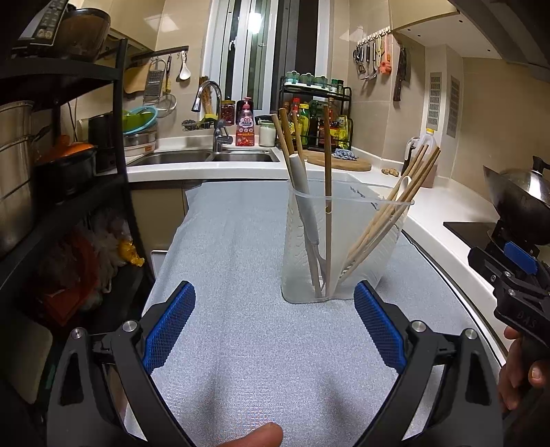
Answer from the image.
Tell me the distance from the camera to the grey mat at [241, 309]. I need it in cm. Roughly is fine. Format: JSON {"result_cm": 25}
Which is closer to where the photo was taken from, the surface at [397, 275] or the surface at [263, 397]? Format: JSON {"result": "surface at [263, 397]"}
Which would the camera see as farther away: the surface at [239, 189] or the surface at [346, 262]? Format: JSON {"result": "surface at [239, 189]"}
Does the surface at [198, 248] or the surface at [168, 127] sit farther from the camera? Format: JSON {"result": "surface at [168, 127]"}
Estimate the real-world distance between the surface at [168, 127] and the grey mat at [241, 309]. I need it in cm. Roughly is fine. Format: JSON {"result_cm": 119}
